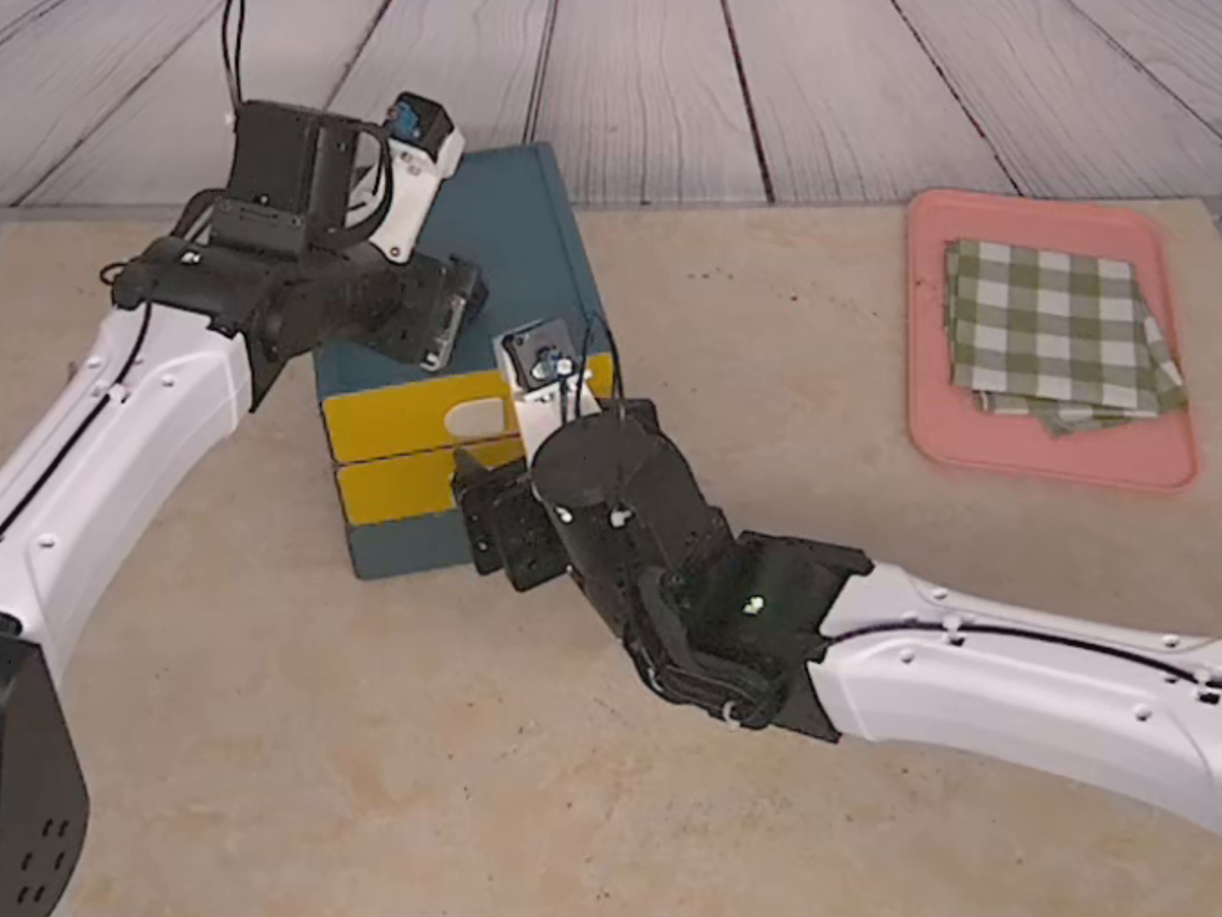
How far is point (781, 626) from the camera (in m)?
0.597
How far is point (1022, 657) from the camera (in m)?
0.534
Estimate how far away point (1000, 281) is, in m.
1.162
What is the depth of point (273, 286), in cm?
62.4
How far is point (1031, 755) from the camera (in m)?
0.529
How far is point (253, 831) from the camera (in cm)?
88.0
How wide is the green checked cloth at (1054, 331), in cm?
17.7
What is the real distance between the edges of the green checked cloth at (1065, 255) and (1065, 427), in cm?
16.5
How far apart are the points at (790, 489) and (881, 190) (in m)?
0.352
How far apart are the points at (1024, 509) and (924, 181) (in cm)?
34.7
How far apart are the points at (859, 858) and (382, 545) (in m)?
0.375
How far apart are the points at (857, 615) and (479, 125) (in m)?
0.712
